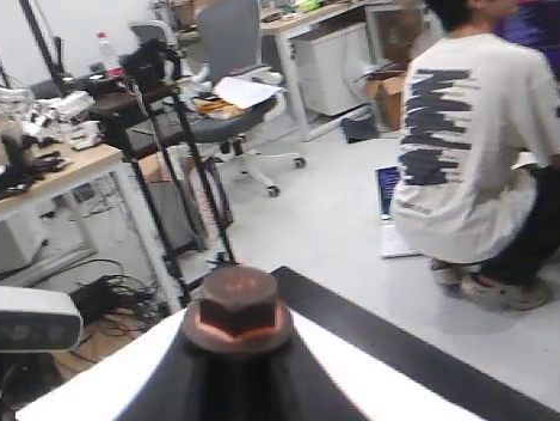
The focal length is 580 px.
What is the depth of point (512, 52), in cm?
153.8
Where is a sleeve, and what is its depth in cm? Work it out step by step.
Pixel: (539, 127)
Opposite edges: (529, 71), (547, 166)
Apparent span = sqrt((547 - 529)^2 + (166 - 71)^2) = 97 px
Real span: about 26.5 cm
Depth = focal length * real span / apparent span = 580 * 26.5 / 97 = 158.5 cm
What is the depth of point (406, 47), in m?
3.60
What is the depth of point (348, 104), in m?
3.84
